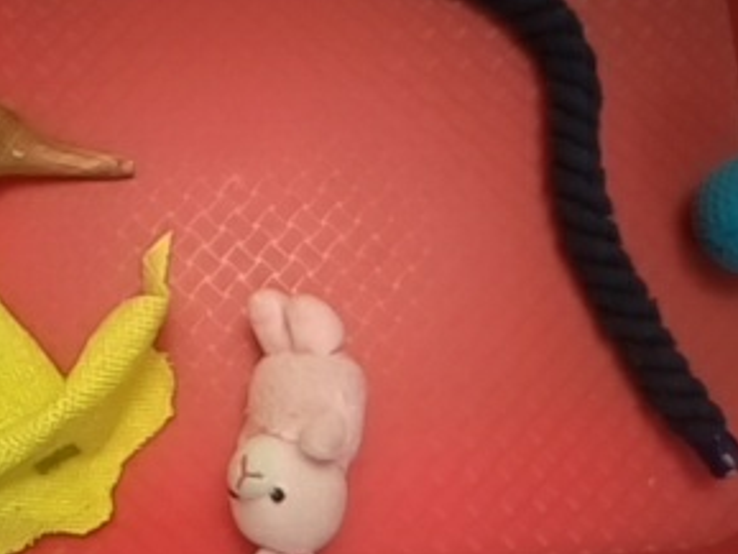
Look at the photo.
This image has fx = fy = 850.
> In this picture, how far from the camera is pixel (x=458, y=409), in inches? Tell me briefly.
The camera sees pixel (x=458, y=409) at a depth of 11.3 inches.
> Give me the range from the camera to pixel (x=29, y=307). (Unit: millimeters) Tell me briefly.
In this image, the depth of pixel (x=29, y=307) is roughly 273 millimeters.
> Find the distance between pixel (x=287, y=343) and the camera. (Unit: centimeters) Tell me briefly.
From where the picture was taken, pixel (x=287, y=343) is about 26.0 centimeters away.
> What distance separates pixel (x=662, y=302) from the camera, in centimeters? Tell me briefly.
In this image, the depth of pixel (x=662, y=302) is roughly 30.7 centimeters.
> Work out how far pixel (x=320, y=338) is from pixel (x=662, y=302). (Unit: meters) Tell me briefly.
The 3D distance between pixel (x=320, y=338) and pixel (x=662, y=302) comes to 0.126 meters.
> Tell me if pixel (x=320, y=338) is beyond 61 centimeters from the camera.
No
